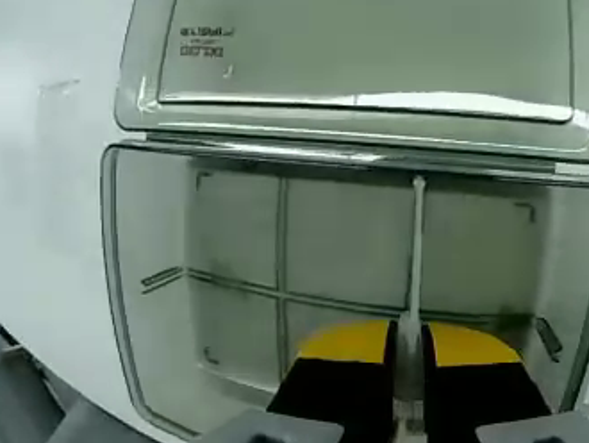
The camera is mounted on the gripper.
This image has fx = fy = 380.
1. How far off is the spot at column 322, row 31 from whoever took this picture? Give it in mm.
Maybe 107 millimeters.
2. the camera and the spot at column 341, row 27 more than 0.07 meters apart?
Yes.
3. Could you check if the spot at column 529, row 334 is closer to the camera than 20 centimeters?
Yes.
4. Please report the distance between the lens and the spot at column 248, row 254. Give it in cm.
Estimated at 16.0 centimeters.
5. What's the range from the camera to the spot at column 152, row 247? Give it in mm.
It's roughly 152 millimeters from the lens.
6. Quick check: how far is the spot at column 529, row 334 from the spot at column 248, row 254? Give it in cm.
Just about 11.8 centimeters.
